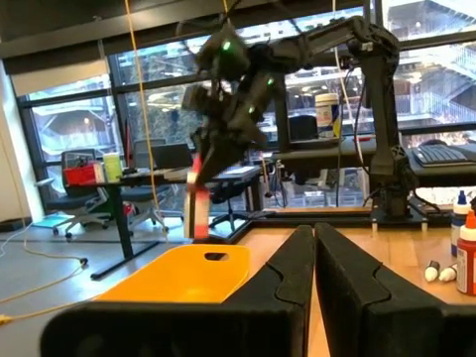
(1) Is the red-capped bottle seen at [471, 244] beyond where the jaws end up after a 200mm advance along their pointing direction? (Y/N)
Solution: Y
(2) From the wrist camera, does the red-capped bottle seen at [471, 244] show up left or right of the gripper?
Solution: Right
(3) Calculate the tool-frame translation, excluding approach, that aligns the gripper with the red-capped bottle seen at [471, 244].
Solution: Right by 242mm, down by 174mm
